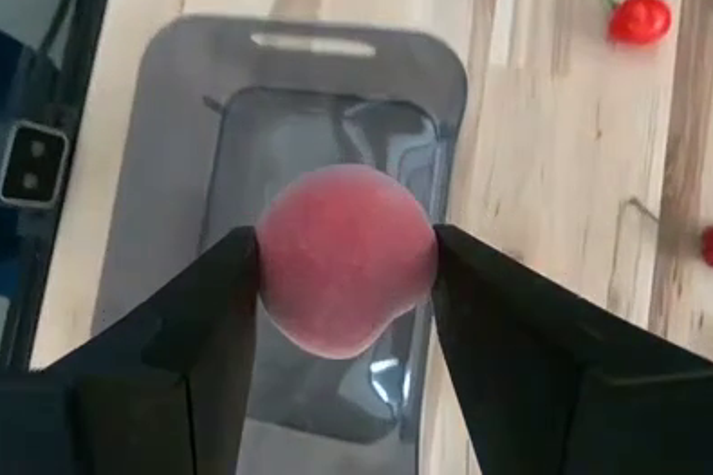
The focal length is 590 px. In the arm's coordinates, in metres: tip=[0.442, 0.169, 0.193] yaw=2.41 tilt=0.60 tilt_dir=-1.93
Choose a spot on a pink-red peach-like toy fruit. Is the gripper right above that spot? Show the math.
Pink-red peach-like toy fruit: pixel (345, 257)
Going straight down, the gripper lands at: (353, 250)
Error right in the image ≈ 0.000 m
Error up in the image ≈ -0.001 m
Image right, in the arm's axes = (cos(yaw), sin(yaw)) = (cos(2.41), sin(2.41)) = (-0.744, 0.668)
Image up, in the arm's axes = (-sin(yaw), cos(yaw)) = (-0.668, -0.744)
Move = error right · image right + error up · image up = 0.000 · (-0.744, 0.668) + (-0.001) · (-0.668, -0.744) = (0.001, 0.001) m
Goal = tip + move = (0.442, 0.169) + (0.001, 0.001) = (0.443, 0.170) m
Length of the move = √(0.001² + 0.001²) = 0.001 m
Lined up (within 0.02 m)? 0.001 < 0.02, so yes
